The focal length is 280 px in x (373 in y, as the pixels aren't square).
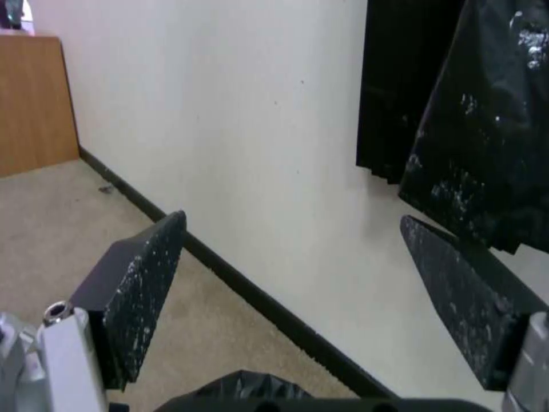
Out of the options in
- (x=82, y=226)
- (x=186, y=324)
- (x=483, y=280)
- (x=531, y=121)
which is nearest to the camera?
(x=483, y=280)

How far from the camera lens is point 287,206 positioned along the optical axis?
0.614 metres

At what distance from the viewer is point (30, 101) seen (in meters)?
1.273

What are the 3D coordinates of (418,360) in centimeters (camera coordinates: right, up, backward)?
(26.5, -20.9, -49.8)

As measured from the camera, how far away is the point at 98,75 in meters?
1.080

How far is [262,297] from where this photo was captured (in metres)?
0.742

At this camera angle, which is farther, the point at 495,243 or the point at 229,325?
the point at 229,325

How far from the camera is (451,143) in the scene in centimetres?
29.2

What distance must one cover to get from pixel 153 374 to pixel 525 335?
2.245 ft

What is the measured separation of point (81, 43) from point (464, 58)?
133.1 centimetres

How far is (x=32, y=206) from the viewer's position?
1.093m

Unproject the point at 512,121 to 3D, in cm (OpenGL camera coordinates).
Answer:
(23.1, 6.2, -26.3)

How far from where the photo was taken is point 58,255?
35.18 inches

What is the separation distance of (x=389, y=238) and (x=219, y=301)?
19.26 inches

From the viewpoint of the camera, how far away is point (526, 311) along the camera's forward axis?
7.2 centimetres

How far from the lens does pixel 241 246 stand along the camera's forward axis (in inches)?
29.83

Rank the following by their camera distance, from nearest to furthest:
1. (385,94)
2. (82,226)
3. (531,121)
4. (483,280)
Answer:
(483,280)
(531,121)
(385,94)
(82,226)

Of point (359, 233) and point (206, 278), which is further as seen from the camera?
point (206, 278)

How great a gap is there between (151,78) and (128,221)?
432mm

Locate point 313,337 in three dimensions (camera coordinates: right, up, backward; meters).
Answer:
(0.095, -0.231, -0.653)

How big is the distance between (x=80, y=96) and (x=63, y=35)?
0.664 feet

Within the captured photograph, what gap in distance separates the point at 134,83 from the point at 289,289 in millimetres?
715

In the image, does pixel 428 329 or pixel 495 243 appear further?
pixel 428 329
